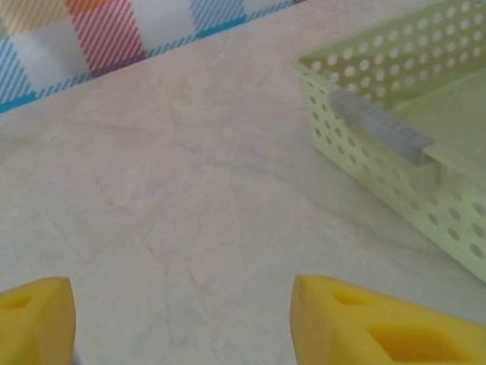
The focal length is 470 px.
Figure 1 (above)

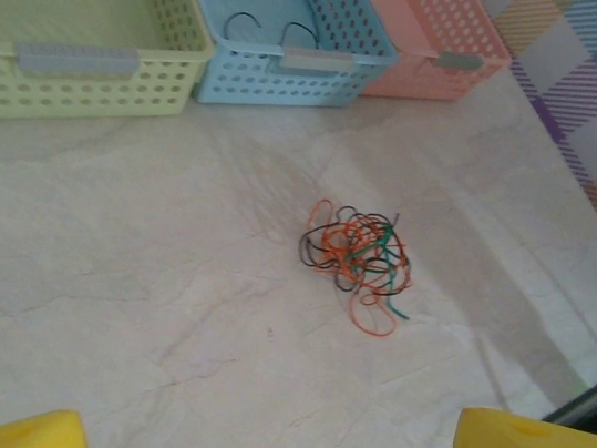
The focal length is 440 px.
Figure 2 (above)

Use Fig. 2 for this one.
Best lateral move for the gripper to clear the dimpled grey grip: right.
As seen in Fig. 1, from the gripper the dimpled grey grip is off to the right.
